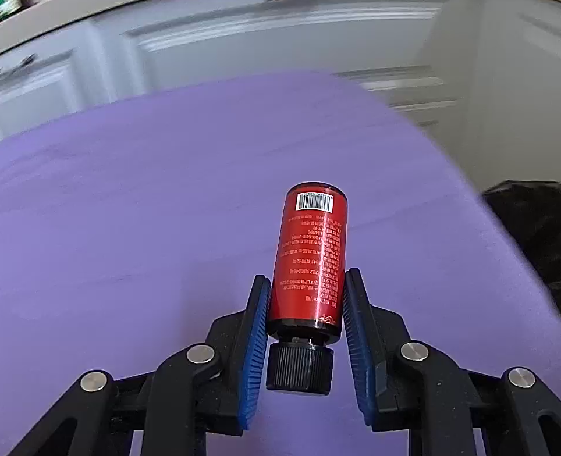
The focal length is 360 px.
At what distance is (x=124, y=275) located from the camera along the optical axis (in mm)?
208

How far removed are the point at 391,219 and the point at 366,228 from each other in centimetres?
1.8

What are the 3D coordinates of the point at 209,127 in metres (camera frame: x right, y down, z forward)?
(-0.069, -0.095, 0.328)

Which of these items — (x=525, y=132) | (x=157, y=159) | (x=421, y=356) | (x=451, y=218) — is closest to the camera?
(x=421, y=356)

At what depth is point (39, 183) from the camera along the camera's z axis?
29.9 centimetres

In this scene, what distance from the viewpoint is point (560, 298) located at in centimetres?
31.2

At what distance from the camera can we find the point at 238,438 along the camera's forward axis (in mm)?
135

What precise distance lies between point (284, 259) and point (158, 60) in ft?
2.055

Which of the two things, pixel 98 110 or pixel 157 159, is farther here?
pixel 98 110

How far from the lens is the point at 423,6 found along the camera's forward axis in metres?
0.580

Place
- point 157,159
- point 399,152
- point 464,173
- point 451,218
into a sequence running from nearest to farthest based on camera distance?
1. point 451,218
2. point 399,152
3. point 157,159
4. point 464,173

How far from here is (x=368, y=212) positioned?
8.85 inches

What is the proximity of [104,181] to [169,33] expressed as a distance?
16.68 inches

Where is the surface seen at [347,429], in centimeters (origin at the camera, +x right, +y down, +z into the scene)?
(2.7, 8.6, 13.3)

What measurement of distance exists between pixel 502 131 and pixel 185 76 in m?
0.680

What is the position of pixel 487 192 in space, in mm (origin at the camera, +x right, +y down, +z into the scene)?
(215, -34, 327)

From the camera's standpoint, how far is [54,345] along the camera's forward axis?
173mm

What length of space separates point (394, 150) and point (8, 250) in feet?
1.085

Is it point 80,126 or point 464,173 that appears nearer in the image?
point 80,126

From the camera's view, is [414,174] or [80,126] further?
[80,126]

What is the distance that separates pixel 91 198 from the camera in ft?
0.888

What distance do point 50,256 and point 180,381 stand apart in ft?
0.705

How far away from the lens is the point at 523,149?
60.3cm
